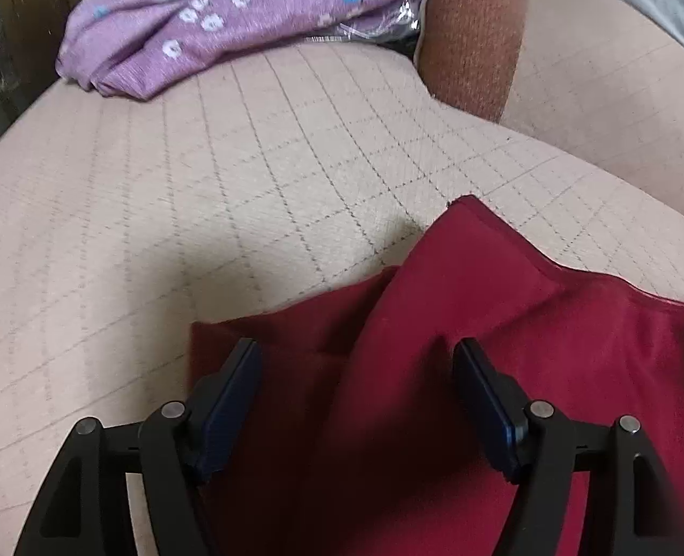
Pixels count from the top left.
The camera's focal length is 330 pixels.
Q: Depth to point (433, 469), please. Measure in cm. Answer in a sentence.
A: Looking through the camera, point (433, 469) is about 9.5 cm away.
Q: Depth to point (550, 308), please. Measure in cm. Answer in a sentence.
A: Looking through the camera, point (550, 308) is about 13.0 cm away.
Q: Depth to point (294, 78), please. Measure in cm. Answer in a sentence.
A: Looking through the camera, point (294, 78) is about 25.6 cm away.
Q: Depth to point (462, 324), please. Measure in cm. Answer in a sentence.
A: Looking through the camera, point (462, 324) is about 12.3 cm away.
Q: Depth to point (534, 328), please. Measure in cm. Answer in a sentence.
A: Looking through the camera, point (534, 328) is about 12.5 cm away.
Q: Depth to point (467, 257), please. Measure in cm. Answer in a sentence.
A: Looking through the camera, point (467, 257) is about 13.2 cm away.
